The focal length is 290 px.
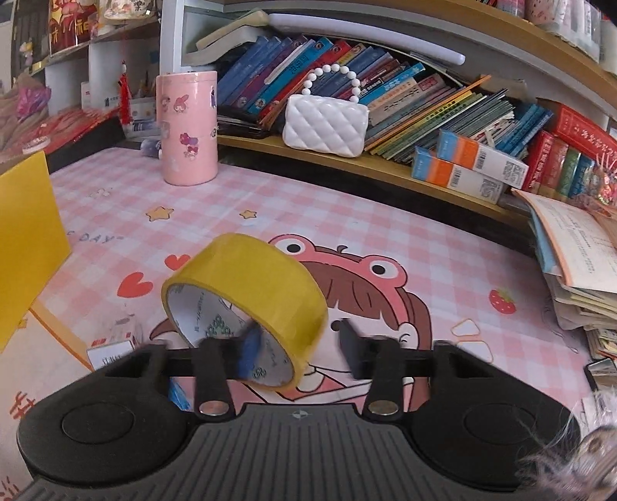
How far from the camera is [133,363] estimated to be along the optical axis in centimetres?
7.0

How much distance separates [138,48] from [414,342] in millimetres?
1050

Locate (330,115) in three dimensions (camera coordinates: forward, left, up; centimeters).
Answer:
(38.7, -4.6, 20.8)

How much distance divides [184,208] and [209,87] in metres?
0.169

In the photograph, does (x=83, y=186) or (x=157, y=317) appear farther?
(x=83, y=186)

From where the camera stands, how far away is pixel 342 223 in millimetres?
342

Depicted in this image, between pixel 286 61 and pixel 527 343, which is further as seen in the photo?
pixel 286 61

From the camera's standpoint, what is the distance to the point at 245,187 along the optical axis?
397 mm

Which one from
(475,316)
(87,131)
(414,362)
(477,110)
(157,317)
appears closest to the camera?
(414,362)

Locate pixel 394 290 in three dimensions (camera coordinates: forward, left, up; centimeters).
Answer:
(25.6, -8.9, -3.1)

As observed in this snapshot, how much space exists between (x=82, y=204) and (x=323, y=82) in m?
0.410

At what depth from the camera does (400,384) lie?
0.213 feet

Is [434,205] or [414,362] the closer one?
[414,362]

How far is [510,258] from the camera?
0.326 meters

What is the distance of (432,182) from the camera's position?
1.261 ft

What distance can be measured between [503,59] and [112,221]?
678 millimetres

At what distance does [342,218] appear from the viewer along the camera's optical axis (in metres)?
0.351

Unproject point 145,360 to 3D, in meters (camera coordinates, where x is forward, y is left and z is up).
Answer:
(0.075, 0.047, -0.032)

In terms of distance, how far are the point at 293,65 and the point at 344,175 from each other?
21.7 centimetres

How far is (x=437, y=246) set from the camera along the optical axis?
1.062 ft

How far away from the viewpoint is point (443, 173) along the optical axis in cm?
37.2

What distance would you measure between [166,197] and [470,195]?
17.26 inches

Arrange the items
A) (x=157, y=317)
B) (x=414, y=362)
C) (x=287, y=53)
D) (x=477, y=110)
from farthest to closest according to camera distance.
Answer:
(x=287, y=53)
(x=477, y=110)
(x=157, y=317)
(x=414, y=362)
